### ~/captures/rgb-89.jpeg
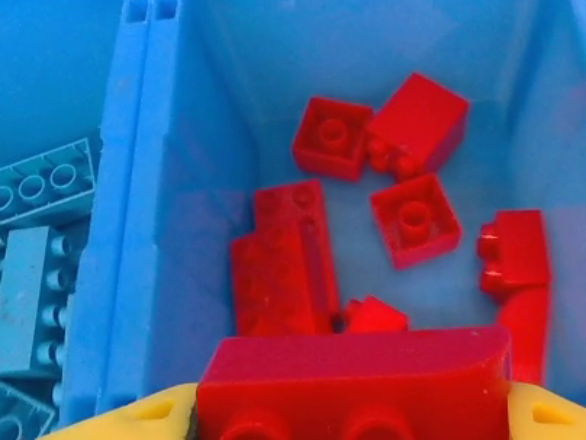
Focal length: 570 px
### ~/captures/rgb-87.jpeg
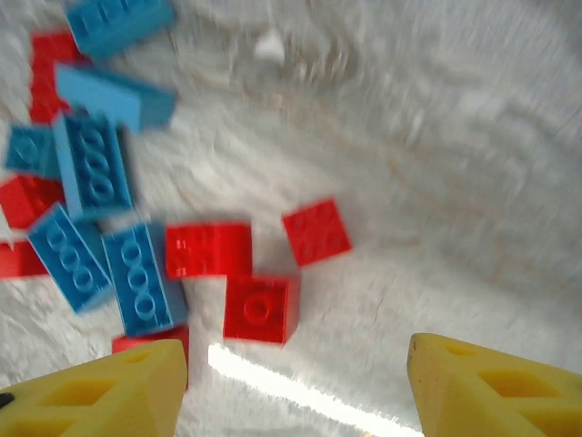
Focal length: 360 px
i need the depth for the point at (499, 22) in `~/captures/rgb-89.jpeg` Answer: 23.4 cm
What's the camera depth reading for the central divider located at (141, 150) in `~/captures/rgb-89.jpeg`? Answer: 17.8 cm
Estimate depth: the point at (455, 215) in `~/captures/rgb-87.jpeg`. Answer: 20.0 cm
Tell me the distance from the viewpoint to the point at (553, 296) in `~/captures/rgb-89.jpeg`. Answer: 21.5 cm
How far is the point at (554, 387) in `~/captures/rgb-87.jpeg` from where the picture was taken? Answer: 6.3 cm
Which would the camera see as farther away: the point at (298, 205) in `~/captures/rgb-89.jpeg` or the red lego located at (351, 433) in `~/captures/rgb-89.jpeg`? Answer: The point at (298, 205) in `~/captures/rgb-89.jpeg`
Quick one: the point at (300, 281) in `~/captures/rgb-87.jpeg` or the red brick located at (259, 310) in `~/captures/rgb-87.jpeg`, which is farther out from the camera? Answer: The point at (300, 281) in `~/captures/rgb-87.jpeg`
